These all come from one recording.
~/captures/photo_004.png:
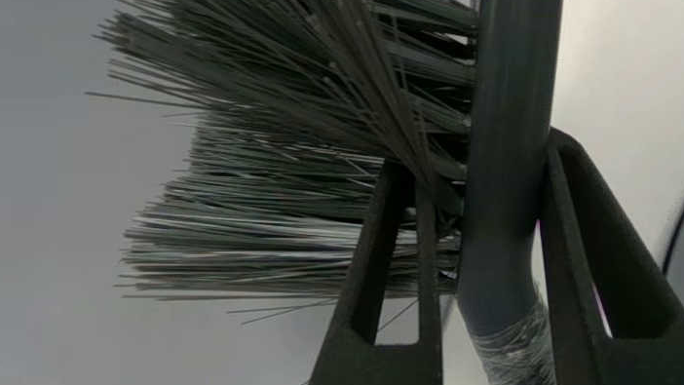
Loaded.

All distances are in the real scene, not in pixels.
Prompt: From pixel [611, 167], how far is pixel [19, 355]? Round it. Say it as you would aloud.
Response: Thirty centimetres

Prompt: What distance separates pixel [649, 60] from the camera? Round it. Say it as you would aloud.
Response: Twenty-four centimetres

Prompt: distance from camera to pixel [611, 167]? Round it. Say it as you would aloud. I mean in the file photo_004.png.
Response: Twenty-four centimetres

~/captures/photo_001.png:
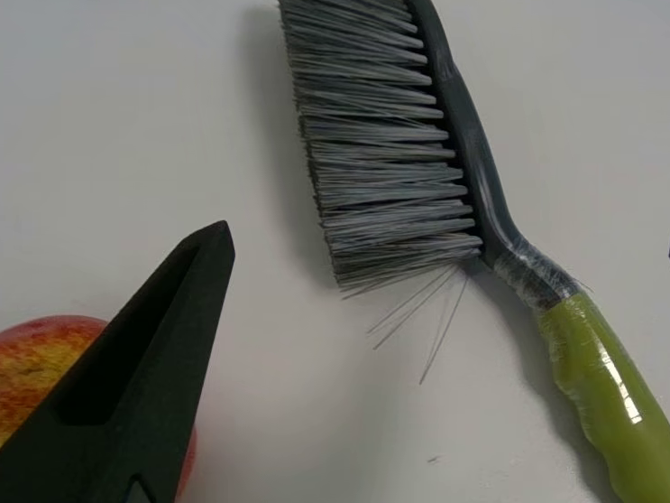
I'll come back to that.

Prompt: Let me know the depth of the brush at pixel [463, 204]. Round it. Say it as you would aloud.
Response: Twenty-four centimetres

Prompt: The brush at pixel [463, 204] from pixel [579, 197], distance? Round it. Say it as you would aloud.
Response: Seven centimetres

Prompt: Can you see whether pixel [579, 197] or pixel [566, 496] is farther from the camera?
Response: Pixel [579, 197]

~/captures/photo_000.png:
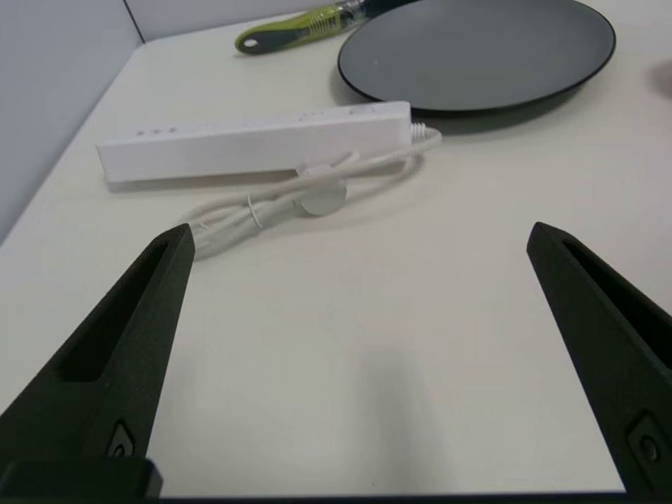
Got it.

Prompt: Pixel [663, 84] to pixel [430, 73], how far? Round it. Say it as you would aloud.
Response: Eighteen centimetres

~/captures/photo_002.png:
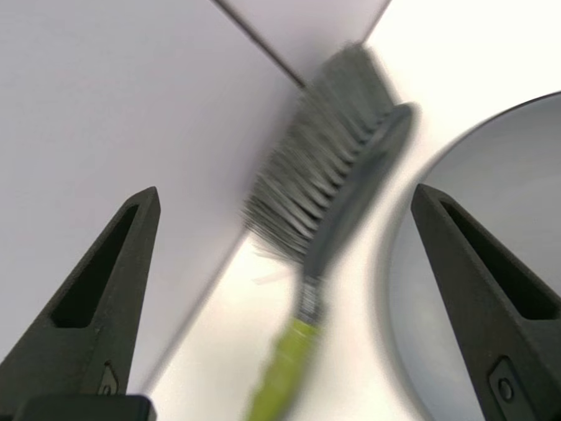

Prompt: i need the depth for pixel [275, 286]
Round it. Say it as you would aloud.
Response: Thirty-three centimetres

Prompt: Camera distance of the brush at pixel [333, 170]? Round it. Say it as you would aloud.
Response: Thirty-two centimetres

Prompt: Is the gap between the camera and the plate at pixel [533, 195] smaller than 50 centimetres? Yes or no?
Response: Yes

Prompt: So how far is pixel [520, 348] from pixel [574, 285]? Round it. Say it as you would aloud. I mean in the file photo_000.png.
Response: Twelve centimetres

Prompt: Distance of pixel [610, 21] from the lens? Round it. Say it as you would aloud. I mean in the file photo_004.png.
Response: Twenty-six centimetres

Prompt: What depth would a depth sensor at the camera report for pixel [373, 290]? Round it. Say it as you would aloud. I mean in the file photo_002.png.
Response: Twenty-nine centimetres

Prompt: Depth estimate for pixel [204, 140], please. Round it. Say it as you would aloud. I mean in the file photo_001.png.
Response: Twenty-nine centimetres

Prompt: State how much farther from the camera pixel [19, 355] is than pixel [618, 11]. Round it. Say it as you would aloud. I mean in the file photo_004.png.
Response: Nine centimetres

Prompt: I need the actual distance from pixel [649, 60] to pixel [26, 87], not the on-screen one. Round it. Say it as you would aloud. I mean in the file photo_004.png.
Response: Twenty-eight centimetres

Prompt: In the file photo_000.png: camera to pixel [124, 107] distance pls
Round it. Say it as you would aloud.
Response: Forty-seven centimetres

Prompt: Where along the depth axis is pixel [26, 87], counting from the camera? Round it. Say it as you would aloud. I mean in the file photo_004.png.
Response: Thirty-one centimetres

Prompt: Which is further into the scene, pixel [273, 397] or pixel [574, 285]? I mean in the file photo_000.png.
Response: Pixel [273, 397]

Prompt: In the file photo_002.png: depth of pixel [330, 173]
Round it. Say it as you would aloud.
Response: Thirty-two centimetres

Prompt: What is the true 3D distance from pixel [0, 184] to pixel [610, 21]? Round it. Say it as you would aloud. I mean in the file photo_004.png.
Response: Twenty-nine centimetres

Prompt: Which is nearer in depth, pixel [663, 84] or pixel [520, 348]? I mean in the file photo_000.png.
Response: Pixel [520, 348]

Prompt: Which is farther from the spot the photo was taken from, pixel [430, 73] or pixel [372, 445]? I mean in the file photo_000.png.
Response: Pixel [430, 73]

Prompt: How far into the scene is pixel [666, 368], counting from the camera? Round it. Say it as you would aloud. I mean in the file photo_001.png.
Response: Twenty-two centimetres

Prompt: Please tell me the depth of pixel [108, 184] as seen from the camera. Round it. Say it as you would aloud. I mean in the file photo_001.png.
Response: Twenty-eight centimetres

